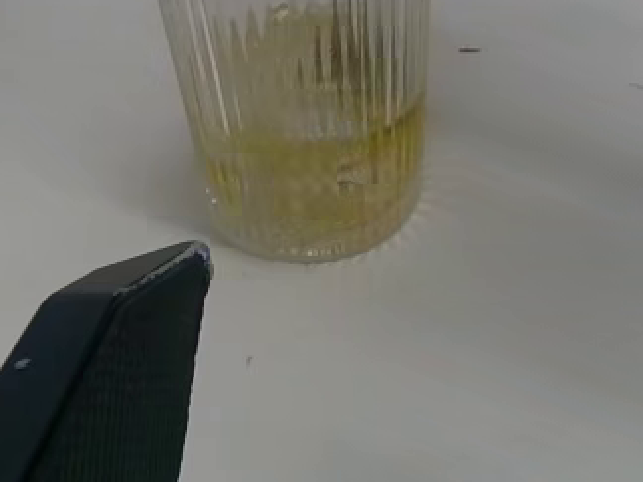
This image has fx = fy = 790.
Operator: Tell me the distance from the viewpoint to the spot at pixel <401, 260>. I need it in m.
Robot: 0.225m
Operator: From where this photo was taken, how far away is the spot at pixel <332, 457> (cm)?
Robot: 18.7cm
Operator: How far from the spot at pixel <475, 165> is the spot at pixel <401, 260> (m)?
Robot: 0.045m
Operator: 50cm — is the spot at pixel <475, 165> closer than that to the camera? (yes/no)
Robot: yes
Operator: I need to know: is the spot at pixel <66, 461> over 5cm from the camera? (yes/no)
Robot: yes
